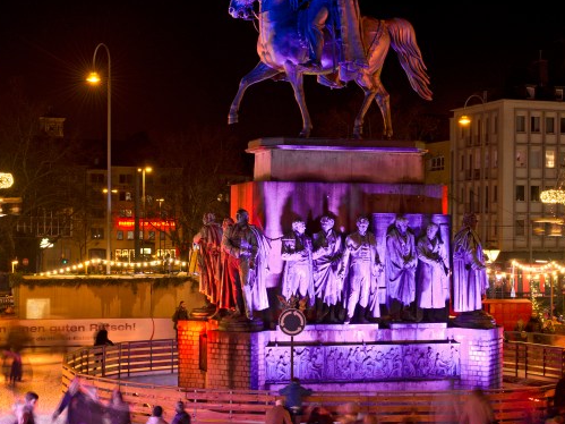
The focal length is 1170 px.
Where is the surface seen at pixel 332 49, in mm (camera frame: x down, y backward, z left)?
(-3561, -25682, -1092)

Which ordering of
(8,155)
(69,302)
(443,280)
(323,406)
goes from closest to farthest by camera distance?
(323,406) → (443,280) → (69,302) → (8,155)

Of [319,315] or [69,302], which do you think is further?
[69,302]

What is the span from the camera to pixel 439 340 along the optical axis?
24.8m

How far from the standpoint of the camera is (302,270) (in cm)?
2398

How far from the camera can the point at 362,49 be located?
85.0ft

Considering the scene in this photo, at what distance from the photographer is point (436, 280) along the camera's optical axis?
24.7m

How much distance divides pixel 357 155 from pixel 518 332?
1134 centimetres

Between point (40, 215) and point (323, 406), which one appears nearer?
point (323, 406)

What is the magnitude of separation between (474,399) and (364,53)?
11.6m

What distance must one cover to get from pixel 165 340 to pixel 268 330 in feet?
26.3

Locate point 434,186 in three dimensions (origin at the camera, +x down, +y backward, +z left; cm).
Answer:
(-55, -2539, -330)

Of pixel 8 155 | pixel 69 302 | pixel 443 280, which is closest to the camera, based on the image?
pixel 443 280

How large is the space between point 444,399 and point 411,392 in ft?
2.03

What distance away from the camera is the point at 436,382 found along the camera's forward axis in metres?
24.5

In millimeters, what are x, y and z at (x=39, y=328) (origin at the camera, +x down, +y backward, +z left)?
(3653, -36579, 7663)

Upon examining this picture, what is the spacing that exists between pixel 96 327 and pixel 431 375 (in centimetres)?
1469

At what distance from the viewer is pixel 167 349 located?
1230 inches

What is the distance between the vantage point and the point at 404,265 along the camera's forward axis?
80.4 feet

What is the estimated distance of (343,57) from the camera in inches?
1012

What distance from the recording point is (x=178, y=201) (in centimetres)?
7186

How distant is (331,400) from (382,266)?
3802 mm

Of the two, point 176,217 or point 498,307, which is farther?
point 176,217
